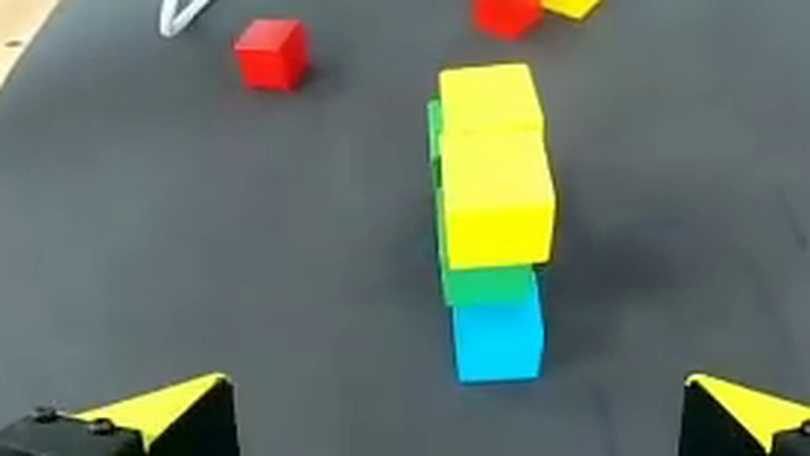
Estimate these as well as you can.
Teleop here, how wide is the yellow cube near (498, 176) so I can set the jaws? Report lengths in inches.
1.2
For the red cube near (270, 51) and the yellow cube near (498, 176), which is farther from the camera?
red cube
